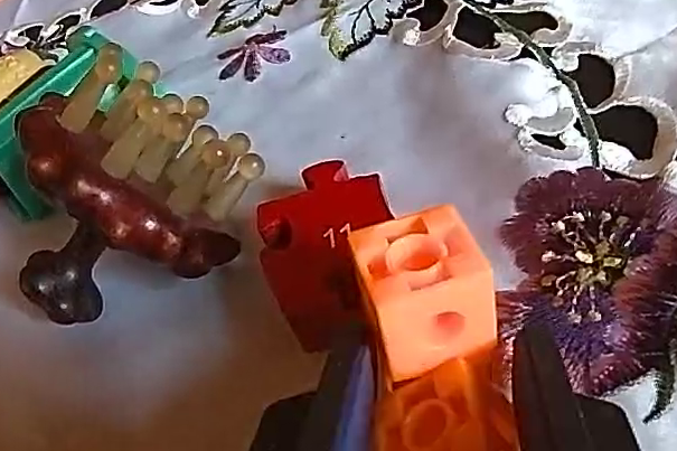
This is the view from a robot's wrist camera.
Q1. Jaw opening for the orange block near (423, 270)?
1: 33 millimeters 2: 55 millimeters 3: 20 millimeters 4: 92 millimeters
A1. 3

